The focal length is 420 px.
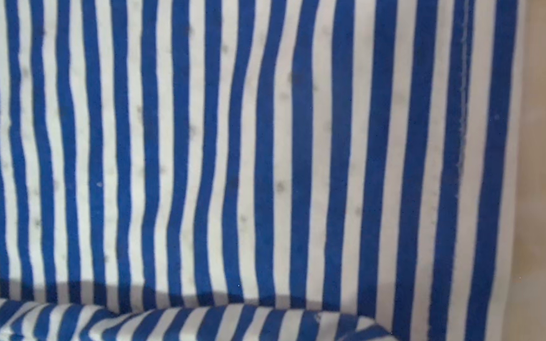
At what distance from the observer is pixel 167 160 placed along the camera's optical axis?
0.401ft

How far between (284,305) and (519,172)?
0.219ft

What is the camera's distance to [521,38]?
8.3 cm

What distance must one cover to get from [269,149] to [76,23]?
0.07m

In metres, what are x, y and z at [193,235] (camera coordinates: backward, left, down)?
(-0.120, 0.021, 0.017)

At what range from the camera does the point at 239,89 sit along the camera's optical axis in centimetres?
11.1

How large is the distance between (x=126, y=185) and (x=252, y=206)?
0.04 m

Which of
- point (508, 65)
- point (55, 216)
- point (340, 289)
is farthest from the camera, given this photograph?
point (55, 216)

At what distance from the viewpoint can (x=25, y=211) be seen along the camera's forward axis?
0.14 m

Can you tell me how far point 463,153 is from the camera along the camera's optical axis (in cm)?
9.0

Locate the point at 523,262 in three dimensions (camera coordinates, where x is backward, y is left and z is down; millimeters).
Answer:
(-87, -58, 20)

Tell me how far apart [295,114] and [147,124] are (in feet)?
0.14

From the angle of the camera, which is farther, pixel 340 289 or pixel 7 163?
pixel 7 163

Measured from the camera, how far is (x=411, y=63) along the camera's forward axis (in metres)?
0.09

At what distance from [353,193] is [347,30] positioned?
36mm

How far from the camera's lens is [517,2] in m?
0.08

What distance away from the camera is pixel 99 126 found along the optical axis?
130mm

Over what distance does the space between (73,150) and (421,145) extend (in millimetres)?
100

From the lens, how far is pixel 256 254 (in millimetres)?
113

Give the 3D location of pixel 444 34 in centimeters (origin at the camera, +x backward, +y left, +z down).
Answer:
(-8.9, -3.8, -2.9)

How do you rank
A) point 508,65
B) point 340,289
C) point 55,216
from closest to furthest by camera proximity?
point 508,65, point 340,289, point 55,216

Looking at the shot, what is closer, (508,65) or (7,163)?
(508,65)

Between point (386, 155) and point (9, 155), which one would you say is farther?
point (9, 155)
